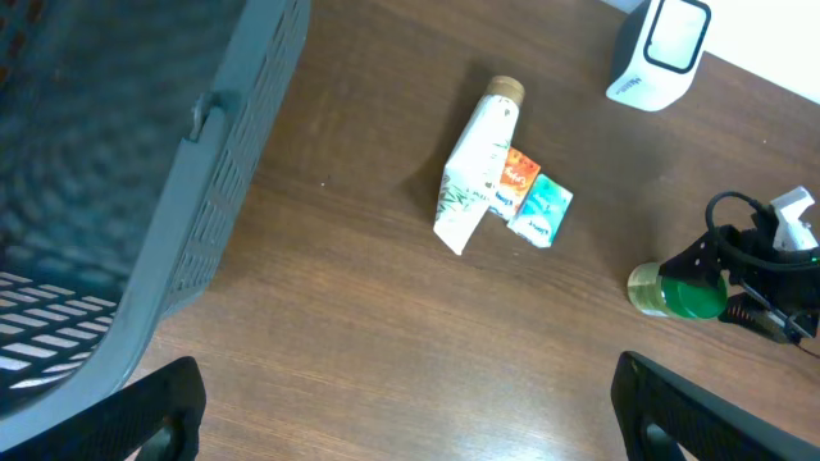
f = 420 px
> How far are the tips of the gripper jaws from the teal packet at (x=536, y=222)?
16.6 in
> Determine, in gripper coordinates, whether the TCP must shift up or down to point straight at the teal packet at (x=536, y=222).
down
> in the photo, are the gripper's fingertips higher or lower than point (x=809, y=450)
higher
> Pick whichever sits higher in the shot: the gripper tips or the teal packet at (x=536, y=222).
the teal packet at (x=536, y=222)
